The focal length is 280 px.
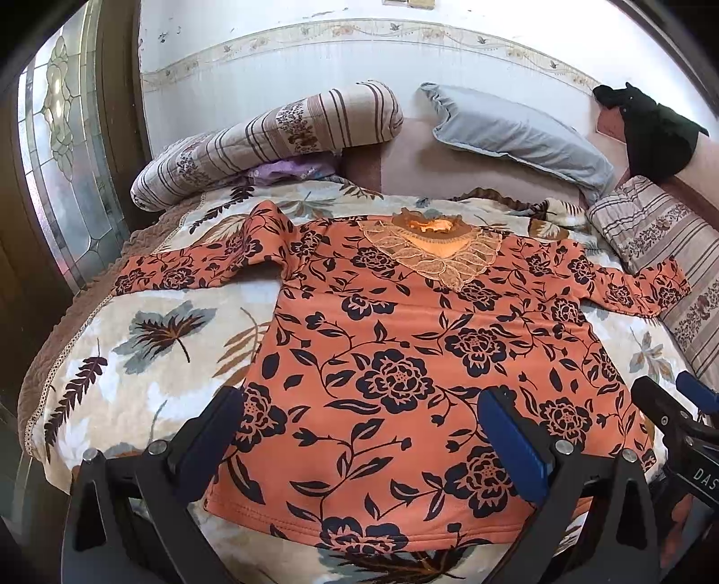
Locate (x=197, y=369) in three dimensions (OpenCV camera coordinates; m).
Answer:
(-0.182, 0.070, 0.268)

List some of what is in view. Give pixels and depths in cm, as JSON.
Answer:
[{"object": "bed", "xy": [148, 332], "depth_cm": 30.1}, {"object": "purple cloth", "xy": [287, 168], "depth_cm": 57.4}, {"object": "pink headboard", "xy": [404, 157], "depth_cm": 61.7}]

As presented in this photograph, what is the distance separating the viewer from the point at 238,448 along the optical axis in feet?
0.68

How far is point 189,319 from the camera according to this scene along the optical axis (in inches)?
12.80

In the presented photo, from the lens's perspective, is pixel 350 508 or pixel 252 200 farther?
pixel 252 200

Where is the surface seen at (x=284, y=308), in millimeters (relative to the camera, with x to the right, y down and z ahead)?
(-93, 0, 338)

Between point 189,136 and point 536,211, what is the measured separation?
1.25 metres

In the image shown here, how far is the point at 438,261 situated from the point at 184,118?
3.707 ft

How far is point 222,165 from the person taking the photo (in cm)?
53.3

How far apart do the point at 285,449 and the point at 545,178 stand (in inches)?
33.14

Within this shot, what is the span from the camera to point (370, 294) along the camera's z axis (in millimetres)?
370

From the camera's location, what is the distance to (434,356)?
281mm

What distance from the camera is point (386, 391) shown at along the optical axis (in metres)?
0.26

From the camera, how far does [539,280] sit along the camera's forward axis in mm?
407

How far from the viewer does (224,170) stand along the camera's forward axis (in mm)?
555

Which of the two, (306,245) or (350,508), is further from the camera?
(306,245)

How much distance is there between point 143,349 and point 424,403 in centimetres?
34.9

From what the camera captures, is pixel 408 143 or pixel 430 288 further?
pixel 408 143
